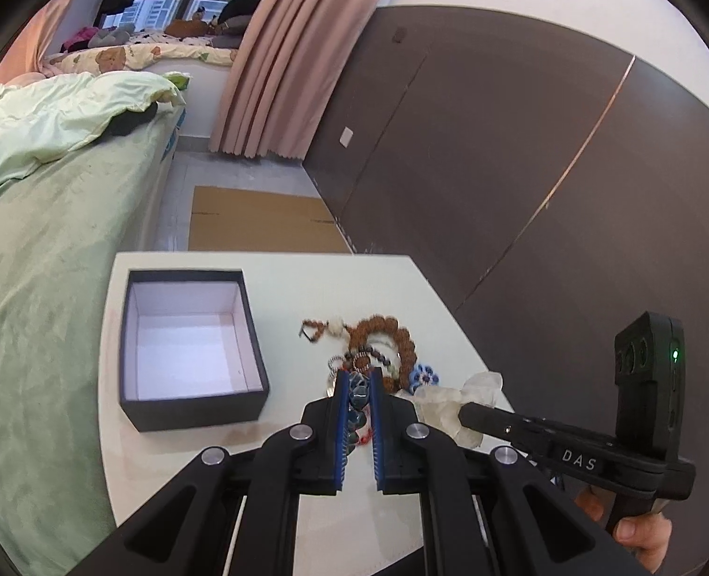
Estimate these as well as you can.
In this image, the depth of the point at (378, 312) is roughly 0.365 m.
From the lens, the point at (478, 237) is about 0.760 m away.
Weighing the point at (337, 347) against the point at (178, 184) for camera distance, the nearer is the point at (337, 347).
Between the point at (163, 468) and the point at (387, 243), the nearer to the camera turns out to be the point at (163, 468).
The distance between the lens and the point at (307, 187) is 1.570 m.
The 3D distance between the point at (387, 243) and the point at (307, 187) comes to 0.738 m.
